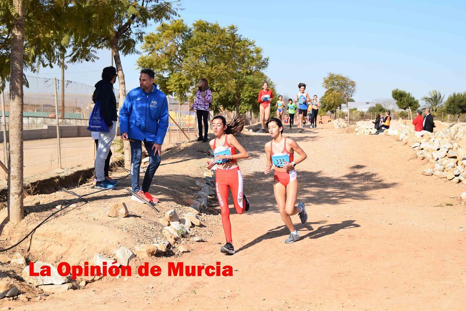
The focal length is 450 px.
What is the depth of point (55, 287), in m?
4.621
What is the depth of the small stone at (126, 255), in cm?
521.9
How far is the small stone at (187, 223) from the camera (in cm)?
689.1
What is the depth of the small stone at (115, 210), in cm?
633.2
